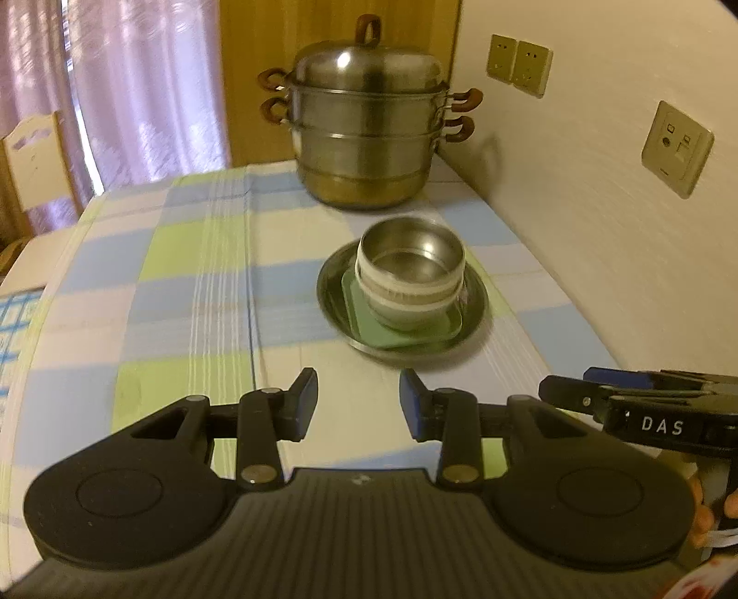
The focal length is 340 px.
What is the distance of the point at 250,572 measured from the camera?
3.6 centimetres

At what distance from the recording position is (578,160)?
41.3cm

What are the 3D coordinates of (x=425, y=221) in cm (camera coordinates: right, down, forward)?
(7.8, -8.5, 40.3)

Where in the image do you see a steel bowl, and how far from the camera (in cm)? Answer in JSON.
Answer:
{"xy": [411, 251], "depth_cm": 41.0}

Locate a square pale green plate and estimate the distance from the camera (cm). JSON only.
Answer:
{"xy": [406, 335], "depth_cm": 40.7}

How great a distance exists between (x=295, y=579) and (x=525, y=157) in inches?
25.37

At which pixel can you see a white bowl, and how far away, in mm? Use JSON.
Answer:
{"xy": [408, 302], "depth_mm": 356}

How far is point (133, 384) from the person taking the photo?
1.101 feet

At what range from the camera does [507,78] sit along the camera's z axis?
19.90 inches

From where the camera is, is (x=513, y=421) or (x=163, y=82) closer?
(x=513, y=421)

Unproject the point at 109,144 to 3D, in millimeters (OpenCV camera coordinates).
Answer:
(-1213, -717, 1223)

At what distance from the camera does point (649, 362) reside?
1.091 ft

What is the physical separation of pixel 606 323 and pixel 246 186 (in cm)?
69.4

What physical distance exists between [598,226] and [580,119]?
6.40 inches

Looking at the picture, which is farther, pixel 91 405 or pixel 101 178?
pixel 101 178

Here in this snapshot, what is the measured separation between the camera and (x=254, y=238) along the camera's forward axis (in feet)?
1.76

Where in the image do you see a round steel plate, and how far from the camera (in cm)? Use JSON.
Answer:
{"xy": [478, 302], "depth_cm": 41.9}

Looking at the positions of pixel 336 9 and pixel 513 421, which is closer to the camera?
pixel 513 421

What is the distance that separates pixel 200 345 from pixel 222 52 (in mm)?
565

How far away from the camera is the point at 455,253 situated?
1.234ft

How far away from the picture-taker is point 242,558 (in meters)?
0.04
